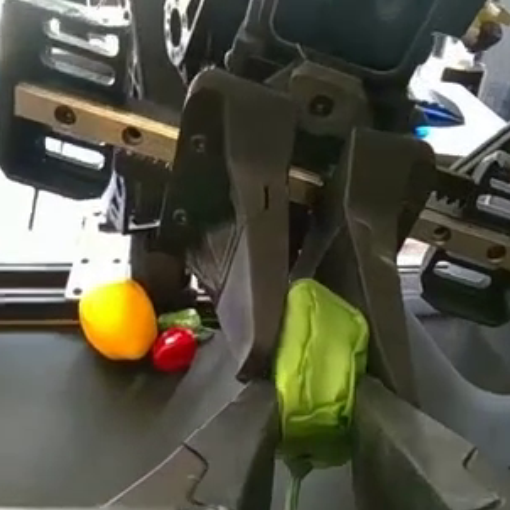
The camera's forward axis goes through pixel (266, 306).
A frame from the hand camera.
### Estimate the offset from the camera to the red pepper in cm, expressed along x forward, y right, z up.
(43.3, -7.0, -2.9)

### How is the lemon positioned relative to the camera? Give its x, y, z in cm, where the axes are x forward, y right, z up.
(41.7, -11.4, -0.7)

